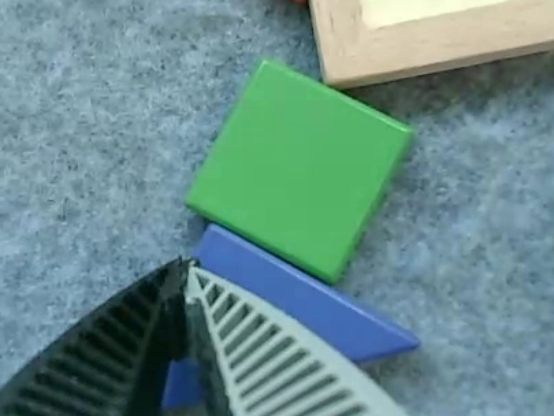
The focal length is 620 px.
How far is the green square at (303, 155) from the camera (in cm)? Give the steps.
Physical size ≈ 3.5 cm
Endpoints: (259, 243), (337, 91)
Size in the image = √((337 - 259)² + (243 - 91)²) = 171 px
Depth = focal length × physical size / size in the image = 620 × 3.5 / 171 = 12.7 cm
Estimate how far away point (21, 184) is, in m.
0.14
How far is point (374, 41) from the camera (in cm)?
12.7
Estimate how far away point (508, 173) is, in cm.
12.9
